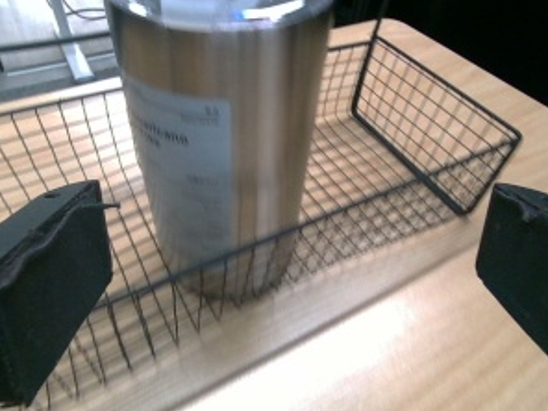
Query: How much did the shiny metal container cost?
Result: I can't tell its price from the photo.
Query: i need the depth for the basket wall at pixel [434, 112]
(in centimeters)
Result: 40.6cm
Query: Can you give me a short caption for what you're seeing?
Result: Metal canister in a black wire basket
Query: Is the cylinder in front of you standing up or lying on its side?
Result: It's standing upright.
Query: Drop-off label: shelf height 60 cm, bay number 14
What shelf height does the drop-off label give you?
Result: The label gives a shelf height of 60 cm.
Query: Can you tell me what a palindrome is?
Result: A palindrome is a word or phrase that reads the same forwards and backwards, like 'level'.
